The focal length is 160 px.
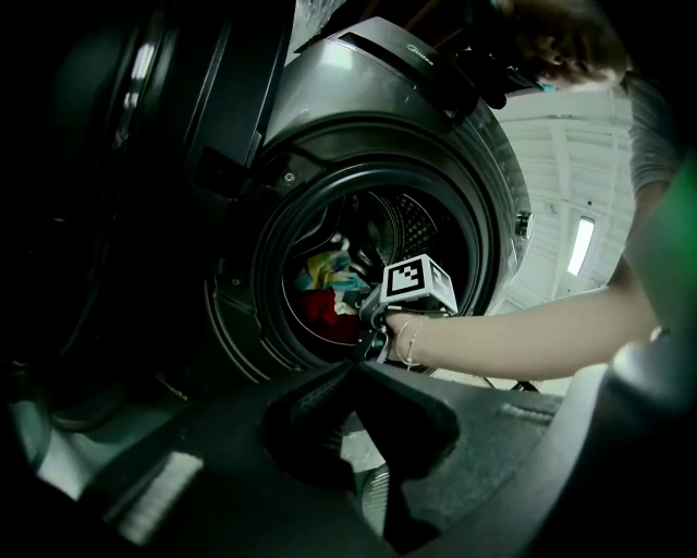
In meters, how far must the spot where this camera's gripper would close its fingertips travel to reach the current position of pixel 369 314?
0.10

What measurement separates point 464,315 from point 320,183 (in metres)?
0.35

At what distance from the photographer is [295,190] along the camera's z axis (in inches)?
6.20

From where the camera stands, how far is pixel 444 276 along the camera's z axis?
0.21 metres

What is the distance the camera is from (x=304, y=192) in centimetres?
16.0

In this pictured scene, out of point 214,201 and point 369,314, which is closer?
point 214,201

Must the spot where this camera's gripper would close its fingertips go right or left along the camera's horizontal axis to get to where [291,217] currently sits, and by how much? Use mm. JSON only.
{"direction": "left", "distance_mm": 72}

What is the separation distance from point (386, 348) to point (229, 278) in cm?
21.3

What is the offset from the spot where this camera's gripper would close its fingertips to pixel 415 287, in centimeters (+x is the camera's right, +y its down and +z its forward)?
(6.7, -4.6, 7.1)

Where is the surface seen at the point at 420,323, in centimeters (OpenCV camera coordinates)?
(8.2, 4.9, 17.8)

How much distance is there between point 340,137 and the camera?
0.462 feet

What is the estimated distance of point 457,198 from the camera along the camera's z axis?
19.9 centimetres

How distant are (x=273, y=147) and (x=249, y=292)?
166 mm

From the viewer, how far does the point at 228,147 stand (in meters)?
0.08

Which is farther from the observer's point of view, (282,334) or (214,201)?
(282,334)

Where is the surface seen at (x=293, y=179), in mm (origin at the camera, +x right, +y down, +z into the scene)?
(-59, -107, 152)

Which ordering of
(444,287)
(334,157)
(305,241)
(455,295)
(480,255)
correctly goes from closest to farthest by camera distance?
1. (334,157)
2. (444,287)
3. (480,255)
4. (455,295)
5. (305,241)

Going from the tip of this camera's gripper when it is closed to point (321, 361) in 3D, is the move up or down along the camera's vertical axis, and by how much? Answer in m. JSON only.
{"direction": "down", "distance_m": 0.081}

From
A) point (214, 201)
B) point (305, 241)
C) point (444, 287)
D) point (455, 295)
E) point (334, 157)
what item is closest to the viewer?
point (214, 201)

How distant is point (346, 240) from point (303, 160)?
0.50m

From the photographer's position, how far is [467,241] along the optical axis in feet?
0.75

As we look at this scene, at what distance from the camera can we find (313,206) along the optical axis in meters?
0.17

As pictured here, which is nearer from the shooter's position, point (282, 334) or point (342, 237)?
point (282, 334)

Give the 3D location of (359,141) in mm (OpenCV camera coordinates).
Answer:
(11, -151, 146)

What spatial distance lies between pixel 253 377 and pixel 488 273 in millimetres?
458

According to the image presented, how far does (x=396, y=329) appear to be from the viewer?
191 millimetres

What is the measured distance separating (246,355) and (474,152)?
0.44 m
